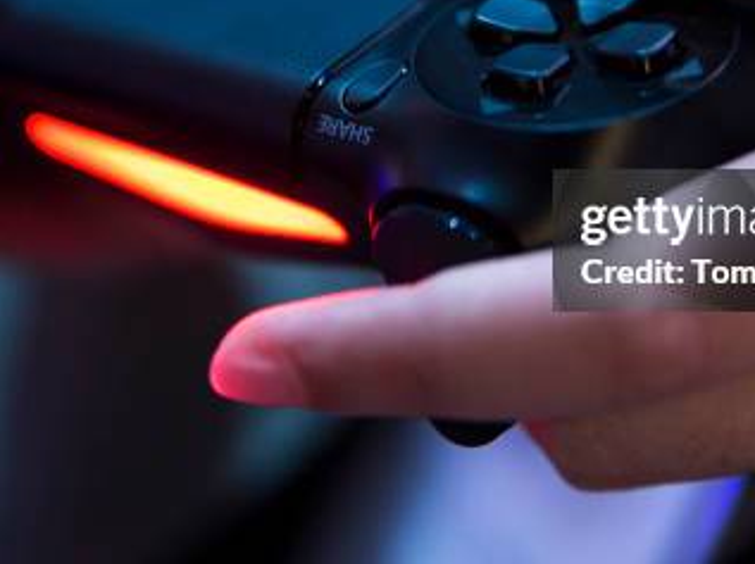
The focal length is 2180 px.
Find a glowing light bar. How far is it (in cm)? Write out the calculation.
Pixel: (182, 184)
Opposite edges: (27, 129), (344, 241)
Size in pixels = sqrt((344 - 27)**2 + (241 - 129)**2) = 336 px
Actual size ~ 3.6 cm
Depth = focal length * actual size / size in pixels = 2180 * 3.6 / 336 = 23.4 cm
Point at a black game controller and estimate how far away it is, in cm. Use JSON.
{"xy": [294, 58], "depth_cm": 22.1}
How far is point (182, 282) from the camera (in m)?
0.33
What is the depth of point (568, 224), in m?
0.20
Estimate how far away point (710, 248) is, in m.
0.19
